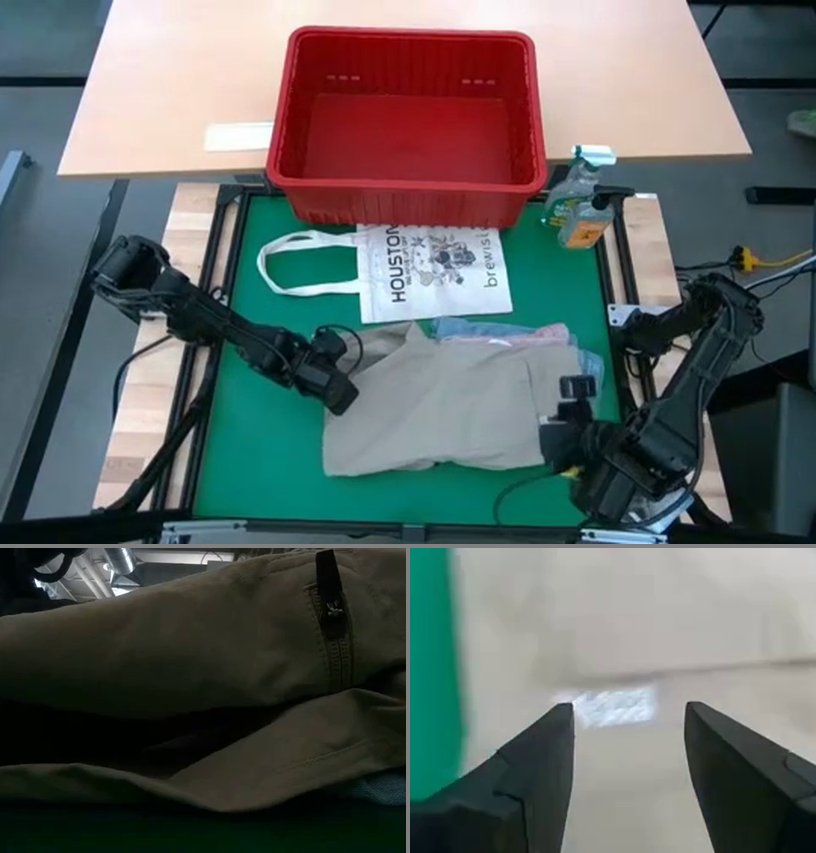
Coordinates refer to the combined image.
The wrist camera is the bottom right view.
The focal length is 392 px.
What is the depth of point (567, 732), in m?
0.09
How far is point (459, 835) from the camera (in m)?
0.04
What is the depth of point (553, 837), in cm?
7.9
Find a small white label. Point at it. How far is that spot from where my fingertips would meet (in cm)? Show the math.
Where the fingertips would meet: at (632, 723), depth ≈ 10.9 cm
Small white label: at (606, 705), depth ≈ 29.3 cm
Ahead = object depth - fingertip depth = 29.3 - 10.9 = 18.4 cm
Right of the fingertips ≈ -0.2 cm
Down from the fingertips ≈ 1.8 cm
Distance = sqrt(ahead^2 + right^2 + down^2) = sqrt(18.4^2 + (-0.2)^2 + 1.8^2) = 18.5 cm
